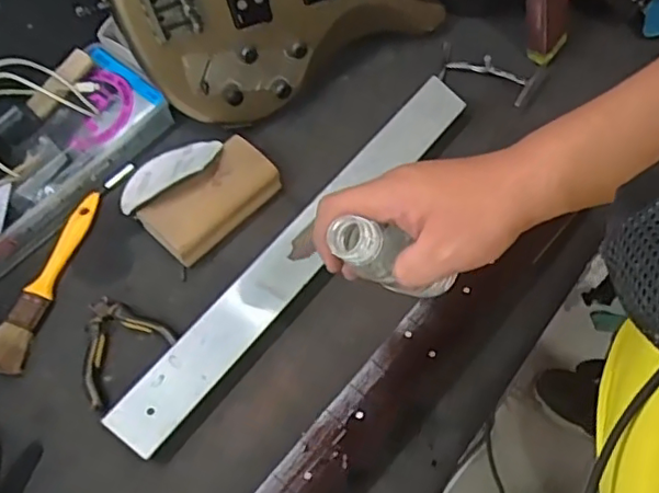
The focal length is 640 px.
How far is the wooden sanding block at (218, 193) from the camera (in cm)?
66.2
